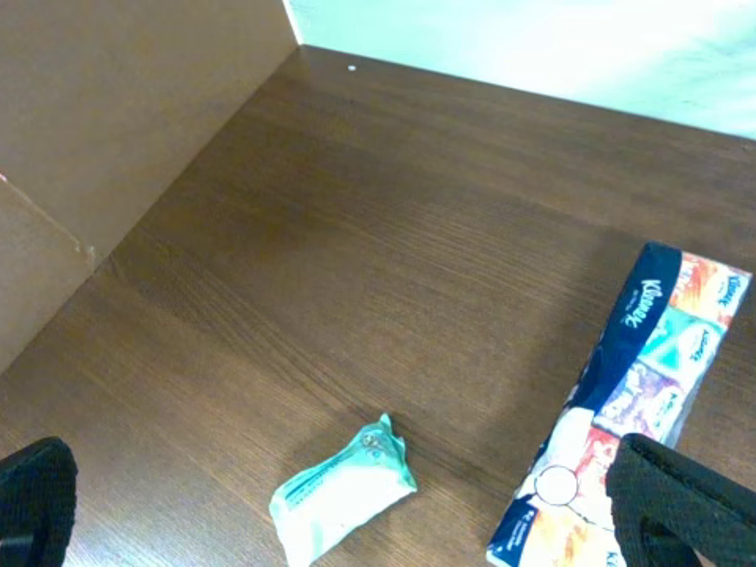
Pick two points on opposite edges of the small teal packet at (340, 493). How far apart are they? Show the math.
Real size ≈ 11.7 cm
Edges: (277, 538), (406, 447)
Size in pixels = √((406 - 277)² + (538 - 447)²) = 158 px
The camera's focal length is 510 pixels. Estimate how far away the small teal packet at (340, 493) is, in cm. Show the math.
Distance = focal length × real size / size in pixels = 510 × 11.7 / 158 = 37.8 cm
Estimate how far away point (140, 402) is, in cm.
50.0
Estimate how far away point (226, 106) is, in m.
0.676
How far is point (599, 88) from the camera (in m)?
0.538
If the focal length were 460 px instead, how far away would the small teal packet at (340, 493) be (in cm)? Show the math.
Distance = focal length × real size / size in pixels = 460 × 11.7 / 158 = 34.1 cm
